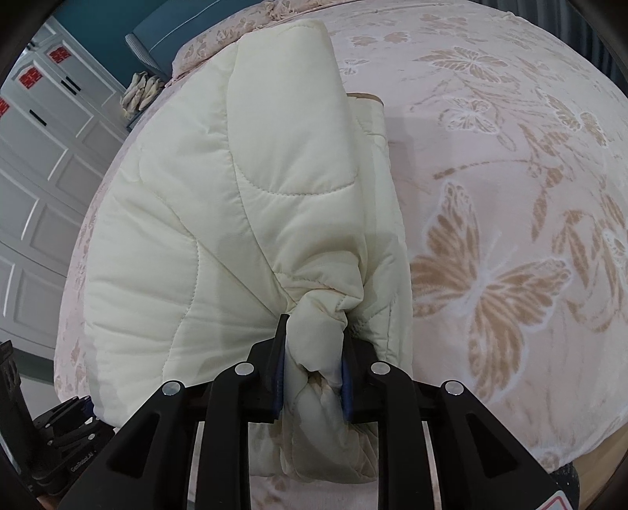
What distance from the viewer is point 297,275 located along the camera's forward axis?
0.10 meters

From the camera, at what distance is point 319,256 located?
9.7 cm

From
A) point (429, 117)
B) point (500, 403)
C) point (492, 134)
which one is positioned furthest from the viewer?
point (429, 117)

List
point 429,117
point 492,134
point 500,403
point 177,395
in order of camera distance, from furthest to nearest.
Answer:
point 429,117, point 492,134, point 500,403, point 177,395

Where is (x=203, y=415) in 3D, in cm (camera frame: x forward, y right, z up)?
(6.2, -3.7, -5.0)

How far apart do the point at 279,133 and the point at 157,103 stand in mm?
1259

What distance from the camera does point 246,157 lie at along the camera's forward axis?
0.10 metres

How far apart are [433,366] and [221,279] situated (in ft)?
0.39

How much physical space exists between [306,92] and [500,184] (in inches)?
5.54

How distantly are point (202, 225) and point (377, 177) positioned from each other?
9.1cm

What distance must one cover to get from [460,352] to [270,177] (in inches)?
4.90

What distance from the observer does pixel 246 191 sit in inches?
4.03

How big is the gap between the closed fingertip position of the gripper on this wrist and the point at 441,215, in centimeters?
10.3

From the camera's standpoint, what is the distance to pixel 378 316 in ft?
0.33

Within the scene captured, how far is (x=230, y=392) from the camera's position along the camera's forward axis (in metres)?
0.06

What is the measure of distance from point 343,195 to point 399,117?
0.521 feet

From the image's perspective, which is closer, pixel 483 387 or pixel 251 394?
pixel 251 394

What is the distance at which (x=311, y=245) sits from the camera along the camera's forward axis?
0.10m

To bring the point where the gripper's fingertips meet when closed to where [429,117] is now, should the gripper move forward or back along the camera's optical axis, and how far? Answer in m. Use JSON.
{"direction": "forward", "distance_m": 0.044}

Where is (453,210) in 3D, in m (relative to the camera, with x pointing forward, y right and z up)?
(0.136, 0.088, 0.034)

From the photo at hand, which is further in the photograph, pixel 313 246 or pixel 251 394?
pixel 313 246

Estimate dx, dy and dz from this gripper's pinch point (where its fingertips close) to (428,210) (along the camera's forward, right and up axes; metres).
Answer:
(0.013, 0.071, 0.071)

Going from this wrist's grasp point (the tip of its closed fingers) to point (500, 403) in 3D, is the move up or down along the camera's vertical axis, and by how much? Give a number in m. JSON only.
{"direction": "down", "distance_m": 0.036}

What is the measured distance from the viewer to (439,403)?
0.199 ft

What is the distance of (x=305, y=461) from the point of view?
7.7 cm

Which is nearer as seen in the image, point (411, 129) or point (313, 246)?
point (313, 246)

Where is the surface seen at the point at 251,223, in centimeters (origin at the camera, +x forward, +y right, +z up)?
(10.4, -2.8, 1.8)
